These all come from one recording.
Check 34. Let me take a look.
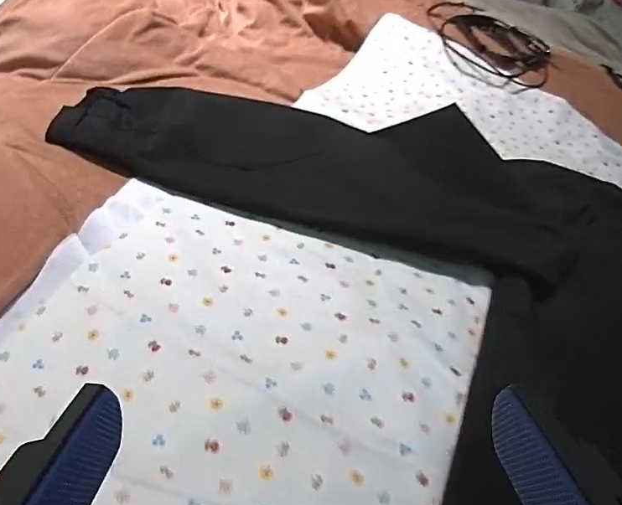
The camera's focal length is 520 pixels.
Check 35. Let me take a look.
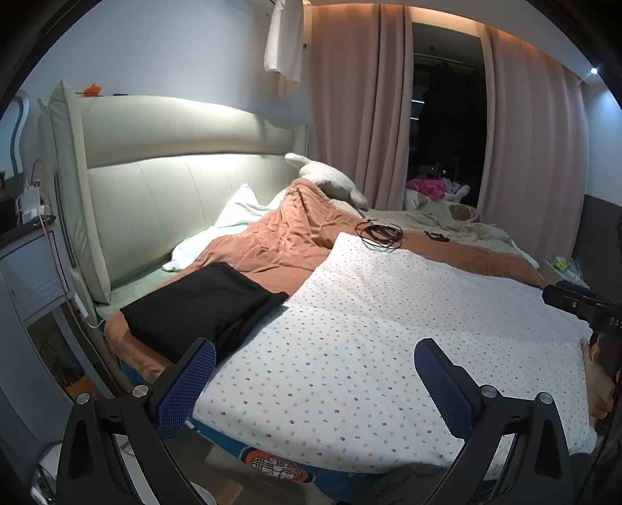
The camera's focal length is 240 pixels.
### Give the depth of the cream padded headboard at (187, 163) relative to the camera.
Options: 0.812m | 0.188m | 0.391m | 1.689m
0.812m

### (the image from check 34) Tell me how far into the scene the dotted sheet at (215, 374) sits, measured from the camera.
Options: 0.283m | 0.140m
0.283m

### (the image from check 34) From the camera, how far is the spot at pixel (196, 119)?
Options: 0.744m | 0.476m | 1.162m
0.476m

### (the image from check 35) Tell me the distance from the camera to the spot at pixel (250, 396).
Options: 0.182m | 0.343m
0.343m

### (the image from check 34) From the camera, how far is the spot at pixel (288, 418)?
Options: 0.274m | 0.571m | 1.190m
0.274m

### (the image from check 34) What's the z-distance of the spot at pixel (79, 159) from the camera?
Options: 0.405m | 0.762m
0.405m

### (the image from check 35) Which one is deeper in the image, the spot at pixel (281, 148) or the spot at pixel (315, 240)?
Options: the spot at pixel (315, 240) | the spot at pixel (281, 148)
the spot at pixel (281, 148)

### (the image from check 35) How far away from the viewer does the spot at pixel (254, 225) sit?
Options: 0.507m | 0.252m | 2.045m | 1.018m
1.018m

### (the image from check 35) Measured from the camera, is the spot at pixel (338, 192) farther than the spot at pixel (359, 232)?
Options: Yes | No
Yes

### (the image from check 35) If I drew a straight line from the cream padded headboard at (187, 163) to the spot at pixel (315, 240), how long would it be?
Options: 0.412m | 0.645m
0.645m

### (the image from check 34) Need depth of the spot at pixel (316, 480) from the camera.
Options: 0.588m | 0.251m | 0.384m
0.251m

